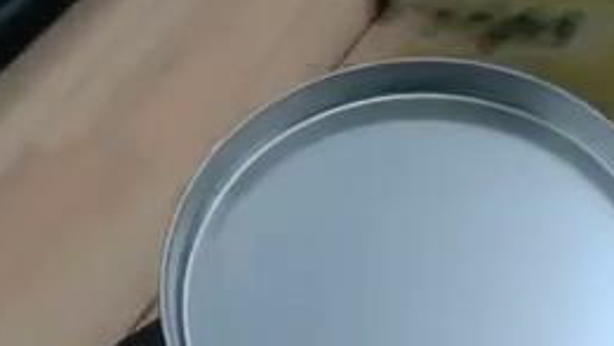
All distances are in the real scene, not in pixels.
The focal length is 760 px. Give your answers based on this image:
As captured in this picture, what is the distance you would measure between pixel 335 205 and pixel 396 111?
1.7 centimetres

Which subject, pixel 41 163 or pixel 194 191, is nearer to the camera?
pixel 194 191

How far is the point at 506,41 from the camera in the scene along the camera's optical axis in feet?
0.52

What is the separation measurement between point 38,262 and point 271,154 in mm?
207

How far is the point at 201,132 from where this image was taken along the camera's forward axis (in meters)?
0.32

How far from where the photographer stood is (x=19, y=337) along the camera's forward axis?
0.868ft

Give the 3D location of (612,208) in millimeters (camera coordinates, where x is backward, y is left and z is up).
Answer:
(-94, -39, -4)

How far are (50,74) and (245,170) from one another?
0.27m

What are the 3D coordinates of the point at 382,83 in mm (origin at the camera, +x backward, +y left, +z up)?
(-108, -11, 12)

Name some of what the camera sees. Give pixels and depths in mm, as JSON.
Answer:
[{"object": "can", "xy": [429, 321], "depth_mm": 88}]

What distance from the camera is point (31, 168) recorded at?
1.032 ft

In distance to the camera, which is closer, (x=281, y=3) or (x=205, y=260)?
(x=205, y=260)

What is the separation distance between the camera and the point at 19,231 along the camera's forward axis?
294mm

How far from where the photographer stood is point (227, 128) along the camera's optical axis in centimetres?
32.3

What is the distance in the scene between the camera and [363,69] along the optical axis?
10.7 centimetres

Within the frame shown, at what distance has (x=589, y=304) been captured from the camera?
0.285ft
